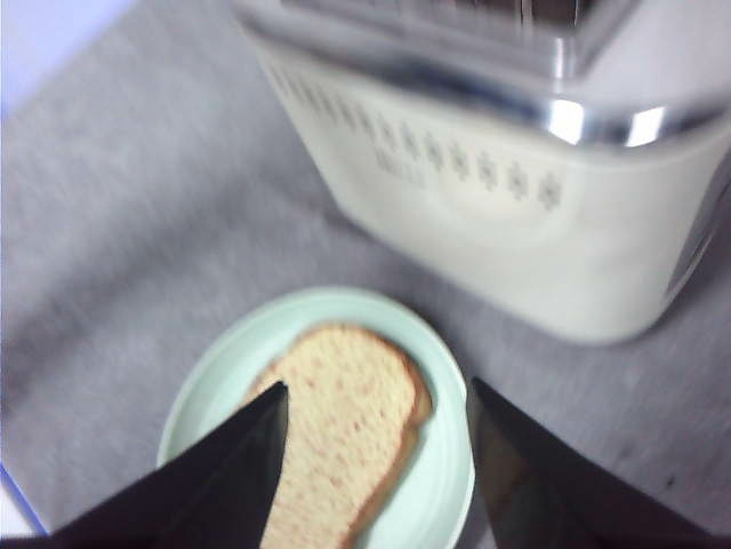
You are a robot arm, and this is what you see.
[request] The toaster located at (491, 216) is not as close as the bread located at (343, 424) to which side edge of the photo, left or right?
a: left
b: right
[reply] a
[request] If a printed copy of the photo were rotated by 180 degrees twice, where would the toaster located at (491, 216) be, right or left?
a: right
b: left
[reply] a
[request] If this photo were flipped upside down, would the bread located at (343, 424) appear below the toaster located at (491, 216)?
a: yes
b: no
[reply] b
[request] After applying np.flipud to the image, which would appear higher, the toaster located at (491, 216) or the bread located at (343, 424)?
a: the toaster
b: the bread
[reply] b
